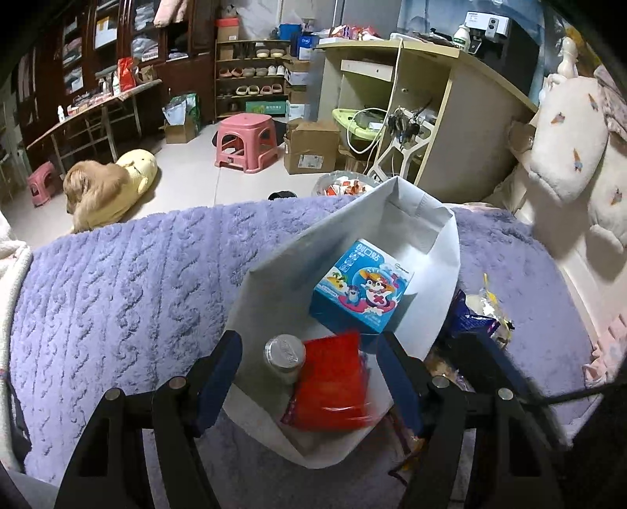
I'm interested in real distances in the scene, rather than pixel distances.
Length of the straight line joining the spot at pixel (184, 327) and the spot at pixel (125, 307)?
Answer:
Around 10 centimeters, point to point.
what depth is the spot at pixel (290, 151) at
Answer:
106 centimeters from the camera.
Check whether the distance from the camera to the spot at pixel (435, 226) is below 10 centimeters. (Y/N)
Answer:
N
